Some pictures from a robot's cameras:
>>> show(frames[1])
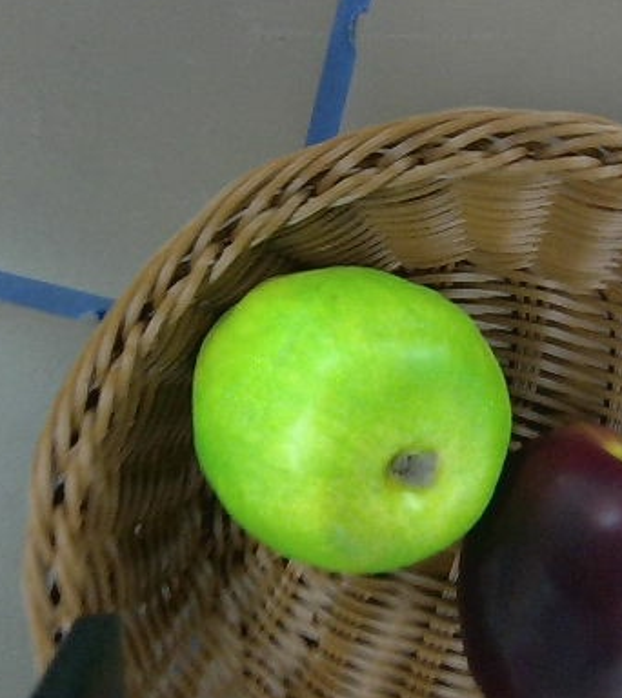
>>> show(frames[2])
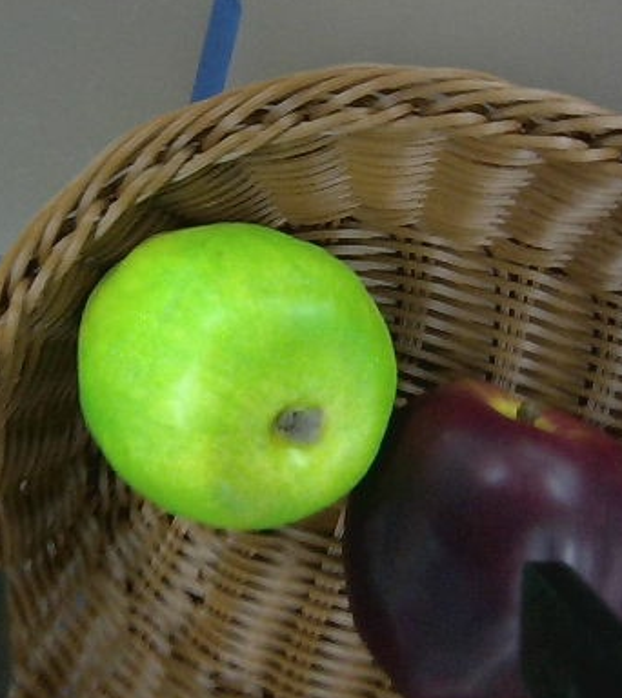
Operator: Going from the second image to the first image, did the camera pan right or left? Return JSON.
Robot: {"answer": "left"}
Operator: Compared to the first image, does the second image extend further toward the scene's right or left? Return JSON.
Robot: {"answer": "right"}
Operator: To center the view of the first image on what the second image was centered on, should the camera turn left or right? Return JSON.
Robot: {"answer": "right"}
